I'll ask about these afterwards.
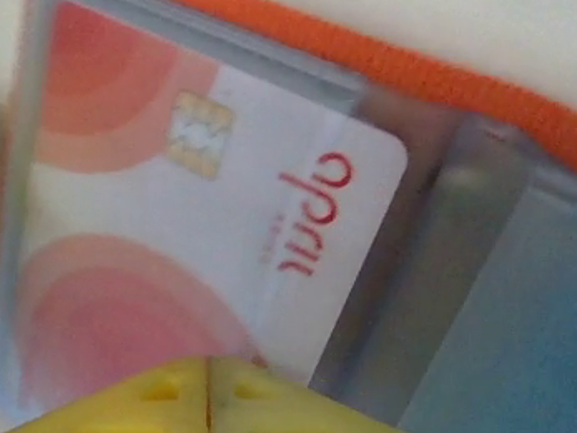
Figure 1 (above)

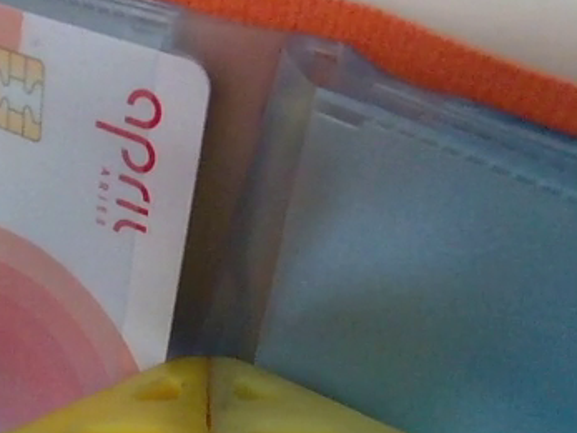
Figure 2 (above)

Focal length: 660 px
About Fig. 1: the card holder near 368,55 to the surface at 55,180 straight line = 5.9 cm.
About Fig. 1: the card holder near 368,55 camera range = 8.6 cm.
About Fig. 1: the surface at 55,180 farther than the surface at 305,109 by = 2.2 cm.
